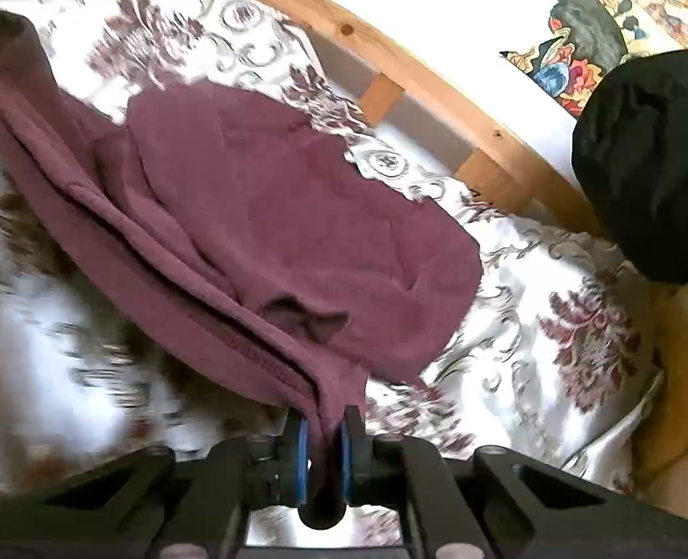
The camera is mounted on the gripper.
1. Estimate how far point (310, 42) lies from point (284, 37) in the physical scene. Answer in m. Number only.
0.054
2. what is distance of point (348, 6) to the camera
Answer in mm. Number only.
721
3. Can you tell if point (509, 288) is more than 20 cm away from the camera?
yes
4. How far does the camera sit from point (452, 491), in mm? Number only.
71
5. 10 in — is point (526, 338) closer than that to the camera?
no
